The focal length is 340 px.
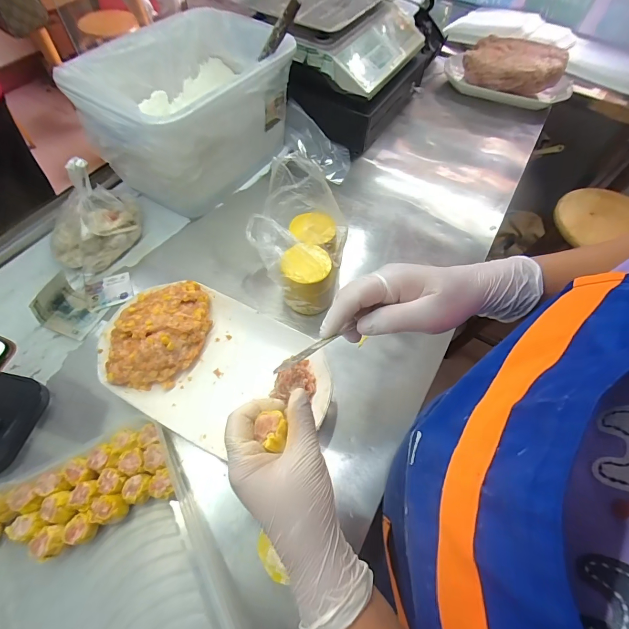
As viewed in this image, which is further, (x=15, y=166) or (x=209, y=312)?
(x=15, y=166)

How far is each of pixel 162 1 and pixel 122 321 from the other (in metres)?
2.531

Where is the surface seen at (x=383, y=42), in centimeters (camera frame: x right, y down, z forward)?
(15.1, -59.3, 74.6)

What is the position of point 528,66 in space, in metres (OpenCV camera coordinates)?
(0.562, -0.654, 0.902)

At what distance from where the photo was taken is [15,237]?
1.931 ft

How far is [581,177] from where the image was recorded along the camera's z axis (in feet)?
4.802

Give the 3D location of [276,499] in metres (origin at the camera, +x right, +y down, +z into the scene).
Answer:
(-0.025, 0.120, 0.222)

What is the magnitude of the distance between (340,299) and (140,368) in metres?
0.320

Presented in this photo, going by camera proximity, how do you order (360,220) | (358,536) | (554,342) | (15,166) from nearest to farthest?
1. (554,342)
2. (358,536)
3. (360,220)
4. (15,166)

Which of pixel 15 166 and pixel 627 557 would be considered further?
pixel 15 166

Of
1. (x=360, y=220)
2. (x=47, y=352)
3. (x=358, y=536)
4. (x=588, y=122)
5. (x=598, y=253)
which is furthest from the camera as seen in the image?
(x=588, y=122)

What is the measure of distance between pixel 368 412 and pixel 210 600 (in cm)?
27.4

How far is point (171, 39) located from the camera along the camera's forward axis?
64.7 centimetres

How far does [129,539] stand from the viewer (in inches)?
15.15

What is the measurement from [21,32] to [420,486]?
3.583 feet

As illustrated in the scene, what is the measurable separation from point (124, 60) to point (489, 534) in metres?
0.803

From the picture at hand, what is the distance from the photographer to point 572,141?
1.238m

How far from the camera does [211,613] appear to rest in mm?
354

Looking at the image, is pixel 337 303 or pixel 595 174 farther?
pixel 595 174

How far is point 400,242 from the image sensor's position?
64.7cm

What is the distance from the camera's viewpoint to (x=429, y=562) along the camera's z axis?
0.193 meters

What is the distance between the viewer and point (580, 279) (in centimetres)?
24.4
